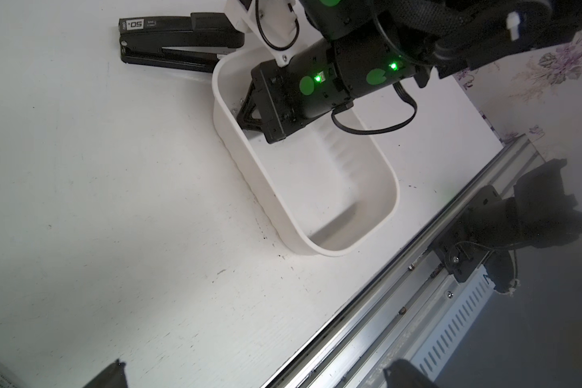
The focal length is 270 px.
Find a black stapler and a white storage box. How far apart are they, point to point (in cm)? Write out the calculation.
Black stapler: at (149, 35), depth ≈ 31.1 cm
White storage box: at (322, 182), depth ≈ 37.2 cm
Difference across the image ≈ 26.2 cm
Depth difference = 37.2 - 31.1 = 6.1 cm
Straight-line distance = √(difference across the image² + depth difference²) = √(26.2² + 6.1²) = 26.9 cm
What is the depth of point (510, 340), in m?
0.407
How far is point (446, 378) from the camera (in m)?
0.354
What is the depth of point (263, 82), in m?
0.259
